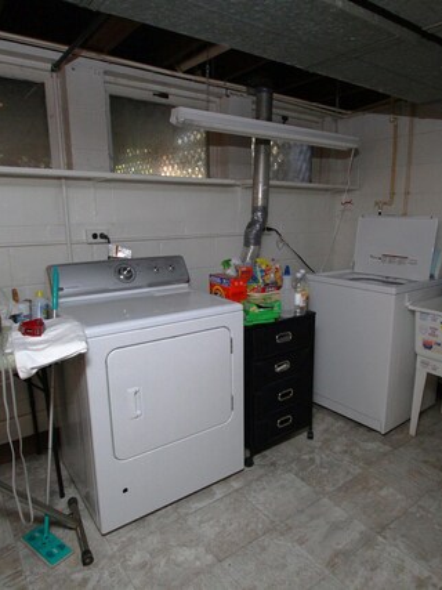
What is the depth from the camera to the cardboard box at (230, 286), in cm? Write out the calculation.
Opposite edges: (208, 284), (247, 290)
Real span across the view ≈ 21.6 cm
Span in pixels = sqrt((247 - 208)^2 + (290 - 284)^2) = 39 px
Focal length ≈ 400 px
Distance = focal length * real span / span in pixels = 400 * 21.6 / 39 = 221.5 cm
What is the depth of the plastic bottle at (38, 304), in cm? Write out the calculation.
Opposite edges: (40, 290), (39, 318)
Real span across the view ≈ 12.6 cm
Span in pixels = sqrt((40 - 39)^2 + (318 - 290)^2) = 28 px
Distance = focal length * real span / span in pixels = 400 * 12.6 / 28 = 180.0 cm
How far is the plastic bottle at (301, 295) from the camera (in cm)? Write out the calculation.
Opposite edges: (300, 269), (301, 314)
Real span across the view ≈ 26.9 cm
Span in pixels = sqrt((301 - 300)^2 + (314 - 269)^2) = 45 px
Distance = focal length * real span / span in pixels = 400 * 26.9 / 45 = 239.1 cm
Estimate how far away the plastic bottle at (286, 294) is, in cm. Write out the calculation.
Opposite edges: (286, 265), (286, 317)
Real span across the view ≈ 31.2 cm
Span in pixels = 317 - 265 = 52 px
Distance = focal length * real span / span in pixels = 400 * 31.2 / 52 = 240.0 cm
